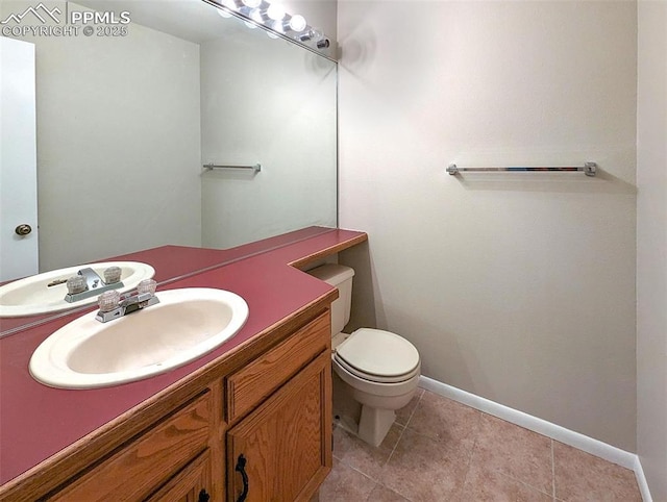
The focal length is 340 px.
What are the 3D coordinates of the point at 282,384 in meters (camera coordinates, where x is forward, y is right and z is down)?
(0.98, -0.15, 0.38)

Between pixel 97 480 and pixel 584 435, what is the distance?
1864 mm

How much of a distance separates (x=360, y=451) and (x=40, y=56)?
181cm

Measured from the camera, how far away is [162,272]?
1.23 meters

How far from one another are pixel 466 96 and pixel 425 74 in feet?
0.83

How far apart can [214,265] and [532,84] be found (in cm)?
156

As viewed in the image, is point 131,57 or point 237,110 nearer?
point 131,57

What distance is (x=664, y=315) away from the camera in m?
1.09

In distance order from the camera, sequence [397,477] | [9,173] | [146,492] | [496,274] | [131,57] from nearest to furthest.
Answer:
[146,492], [9,173], [131,57], [397,477], [496,274]

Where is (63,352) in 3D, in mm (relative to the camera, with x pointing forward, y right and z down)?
(745, -591, 222)

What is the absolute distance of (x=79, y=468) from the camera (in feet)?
1.72

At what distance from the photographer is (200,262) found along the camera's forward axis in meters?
1.38

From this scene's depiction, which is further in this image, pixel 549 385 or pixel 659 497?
pixel 549 385

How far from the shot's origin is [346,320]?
1.98 metres

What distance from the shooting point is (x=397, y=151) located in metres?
1.87

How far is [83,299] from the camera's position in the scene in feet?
3.25

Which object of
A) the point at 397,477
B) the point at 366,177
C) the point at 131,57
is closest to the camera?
the point at 131,57

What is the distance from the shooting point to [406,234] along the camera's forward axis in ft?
6.26

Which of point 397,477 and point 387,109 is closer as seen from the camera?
point 397,477

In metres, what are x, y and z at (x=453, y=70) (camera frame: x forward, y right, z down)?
(1.65, 0.58, -0.88)

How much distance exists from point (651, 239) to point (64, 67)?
195 cm

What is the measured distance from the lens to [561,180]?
4.79 feet

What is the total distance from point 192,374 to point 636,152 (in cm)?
170
